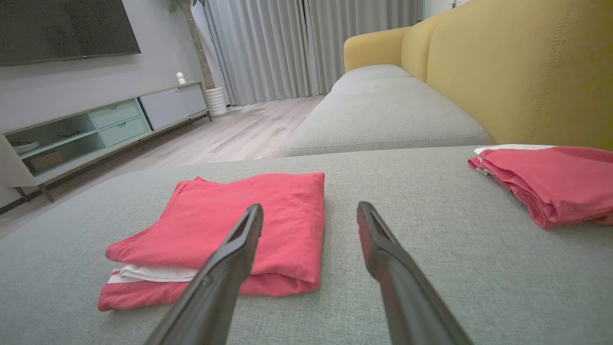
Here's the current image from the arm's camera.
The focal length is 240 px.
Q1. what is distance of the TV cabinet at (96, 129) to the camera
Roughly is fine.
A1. Around 175 centimetres

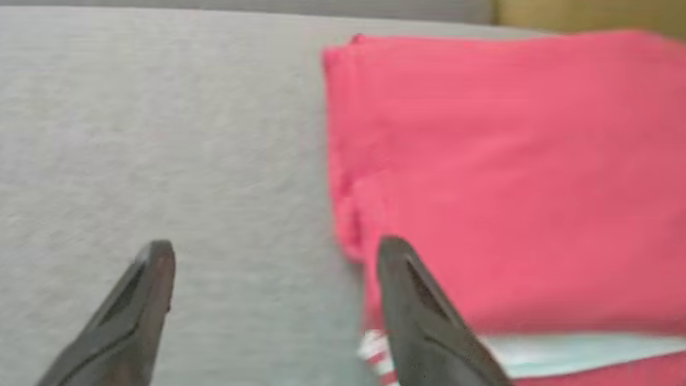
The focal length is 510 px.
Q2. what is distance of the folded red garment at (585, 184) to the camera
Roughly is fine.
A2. Around 18 centimetres

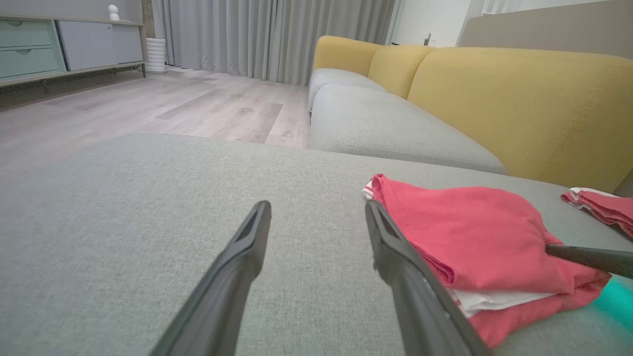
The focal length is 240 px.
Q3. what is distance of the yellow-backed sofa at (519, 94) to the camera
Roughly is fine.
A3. Around 73 centimetres

